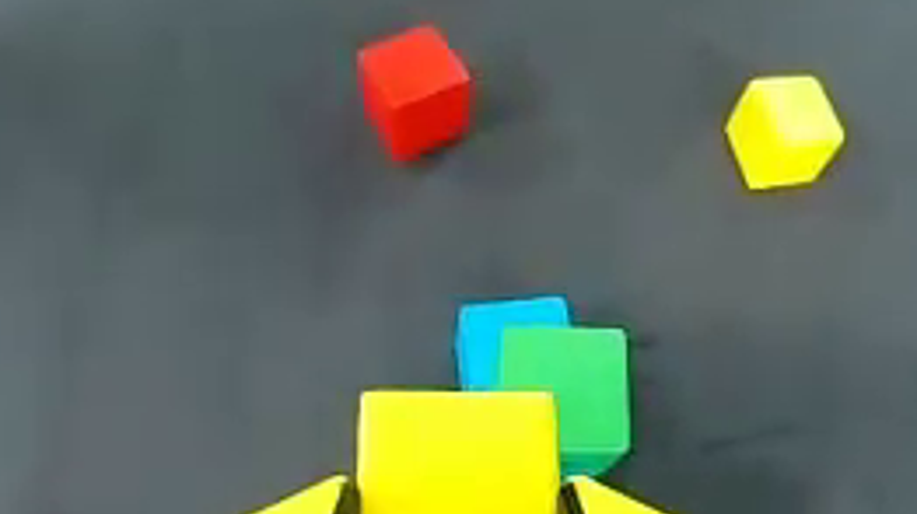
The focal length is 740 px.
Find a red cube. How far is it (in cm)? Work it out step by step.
Location: (411, 71)
Opposite edges: (394, 38), (442, 143)
Apparent size = √((442 − 394)² + (143 − 38)²) = 115 px
True size ≈ 4.1 cm
Depth = focal length × true size / apparent size = 740 × 4.1 / 115 = 26.4 cm
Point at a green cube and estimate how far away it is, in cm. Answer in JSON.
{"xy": [575, 365], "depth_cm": 16.7}
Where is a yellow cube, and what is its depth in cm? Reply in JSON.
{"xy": [456, 470], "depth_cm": 10.8}
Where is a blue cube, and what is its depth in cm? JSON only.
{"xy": [474, 323], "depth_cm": 20.3}
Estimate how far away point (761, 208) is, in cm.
26.4
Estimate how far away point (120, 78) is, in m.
0.279
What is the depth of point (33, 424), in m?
0.205
